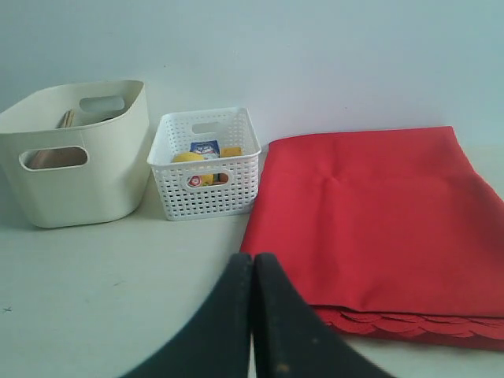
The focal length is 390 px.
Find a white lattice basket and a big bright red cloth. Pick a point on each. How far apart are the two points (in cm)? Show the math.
White lattice basket: pixel (228, 126), depth ≈ 67.1 cm
Big bright red cloth: pixel (380, 222), depth ≈ 48.0 cm
Gap in the image plane ≈ 24.4 cm
Depth gap = 67.1 - 48.0 = 19.1 cm
Straight-line distance = √(gap in the image plane² + depth gap²) = √(24.4² + 19.1²) = 31.0 cm
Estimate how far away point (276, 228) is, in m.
0.471
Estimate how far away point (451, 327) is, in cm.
33.3
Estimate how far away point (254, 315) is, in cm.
10.3
